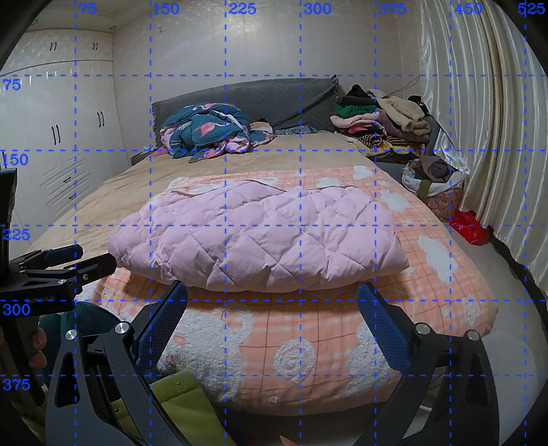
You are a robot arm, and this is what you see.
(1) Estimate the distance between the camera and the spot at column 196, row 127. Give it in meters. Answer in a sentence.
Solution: It's about 1.366 m away.
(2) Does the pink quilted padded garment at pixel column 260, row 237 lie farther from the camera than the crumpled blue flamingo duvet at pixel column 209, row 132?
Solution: No.
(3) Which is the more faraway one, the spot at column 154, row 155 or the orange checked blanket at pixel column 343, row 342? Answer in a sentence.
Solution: The spot at column 154, row 155 is the more distant one.
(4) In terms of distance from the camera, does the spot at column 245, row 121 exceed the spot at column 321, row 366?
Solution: Yes.
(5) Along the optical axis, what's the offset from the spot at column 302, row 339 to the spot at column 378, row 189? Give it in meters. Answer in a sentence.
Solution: It's 0.396 m deeper.
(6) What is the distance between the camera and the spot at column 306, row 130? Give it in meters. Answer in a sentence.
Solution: It's about 1.946 m away.
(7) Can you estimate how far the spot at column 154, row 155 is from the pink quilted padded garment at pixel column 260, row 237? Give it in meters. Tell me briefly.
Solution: Around 2.064 m.
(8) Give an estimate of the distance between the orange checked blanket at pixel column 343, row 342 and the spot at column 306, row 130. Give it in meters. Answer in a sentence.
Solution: I get 2.027 m.
